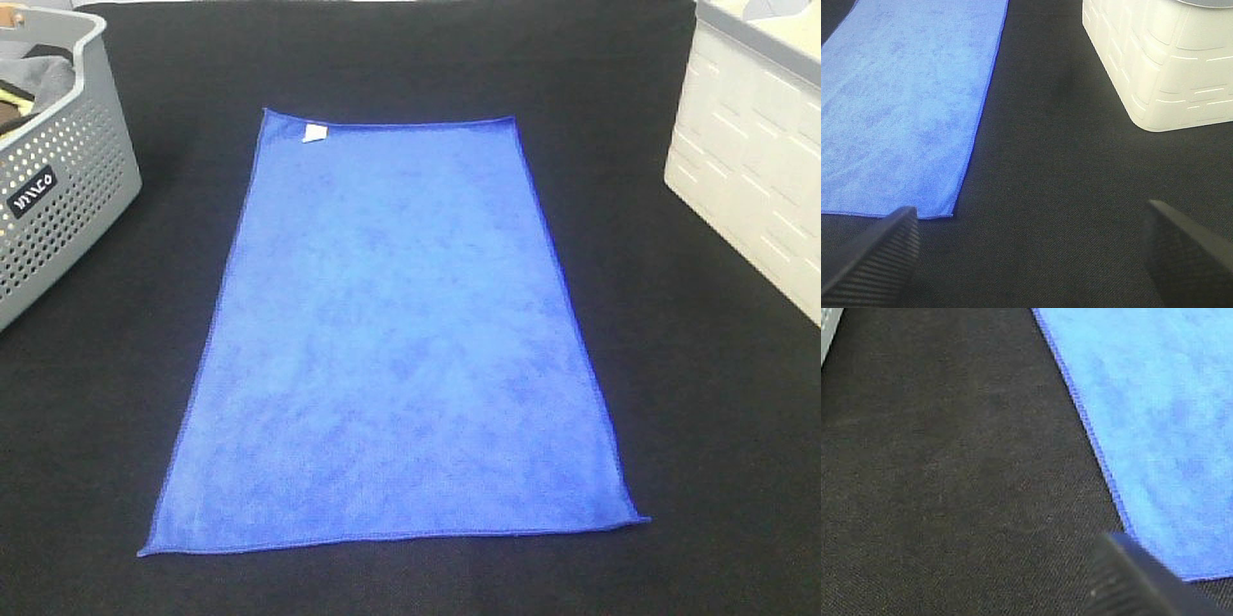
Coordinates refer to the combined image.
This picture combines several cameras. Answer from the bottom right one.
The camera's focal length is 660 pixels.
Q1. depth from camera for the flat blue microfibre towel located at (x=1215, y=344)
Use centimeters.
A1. I'd estimate 51.7 centimeters.

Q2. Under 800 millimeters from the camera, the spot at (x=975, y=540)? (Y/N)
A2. Y

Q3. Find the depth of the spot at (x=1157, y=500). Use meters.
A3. Roughly 0.435 meters.

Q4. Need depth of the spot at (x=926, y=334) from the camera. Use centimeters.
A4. Roughly 51.7 centimeters from the viewpoint.

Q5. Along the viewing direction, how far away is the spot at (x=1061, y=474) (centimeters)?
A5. The depth is 44.3 centimeters.

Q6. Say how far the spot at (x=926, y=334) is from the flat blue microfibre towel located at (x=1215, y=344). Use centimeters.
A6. Just about 22.0 centimeters.

